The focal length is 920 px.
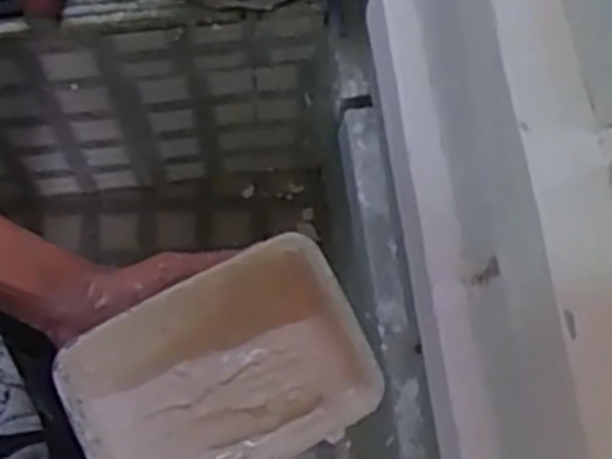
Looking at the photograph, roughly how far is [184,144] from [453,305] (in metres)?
0.80

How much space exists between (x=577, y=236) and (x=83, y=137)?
1022 mm

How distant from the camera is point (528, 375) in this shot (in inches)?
28.97

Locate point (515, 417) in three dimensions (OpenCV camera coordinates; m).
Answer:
(0.165, 0.149, 0.732)

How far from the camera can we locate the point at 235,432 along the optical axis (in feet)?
1.78

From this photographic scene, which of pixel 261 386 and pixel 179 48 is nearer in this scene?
pixel 261 386

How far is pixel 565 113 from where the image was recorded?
524mm

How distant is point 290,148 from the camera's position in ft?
5.12

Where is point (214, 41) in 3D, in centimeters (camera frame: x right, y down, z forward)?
(-11.8, -24.1, 118.4)

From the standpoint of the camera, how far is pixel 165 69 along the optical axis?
1.24 meters

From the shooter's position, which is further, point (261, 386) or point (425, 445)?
point (425, 445)

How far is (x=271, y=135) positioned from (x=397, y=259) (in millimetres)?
502

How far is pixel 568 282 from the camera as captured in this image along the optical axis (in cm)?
49.1

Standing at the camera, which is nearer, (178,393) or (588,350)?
(588,350)

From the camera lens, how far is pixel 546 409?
726 millimetres

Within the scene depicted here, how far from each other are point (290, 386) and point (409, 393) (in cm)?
50.2

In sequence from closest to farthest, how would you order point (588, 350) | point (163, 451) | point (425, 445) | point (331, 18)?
point (588, 350) < point (163, 451) < point (425, 445) < point (331, 18)

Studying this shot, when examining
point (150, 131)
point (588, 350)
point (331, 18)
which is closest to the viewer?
point (588, 350)

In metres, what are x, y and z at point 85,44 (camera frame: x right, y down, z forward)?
(-0.272, -0.228, 1.136)

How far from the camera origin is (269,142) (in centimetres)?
151.0

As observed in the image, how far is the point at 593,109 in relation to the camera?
521 millimetres

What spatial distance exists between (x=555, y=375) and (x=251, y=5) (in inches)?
22.98

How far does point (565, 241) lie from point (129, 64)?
82.7 cm
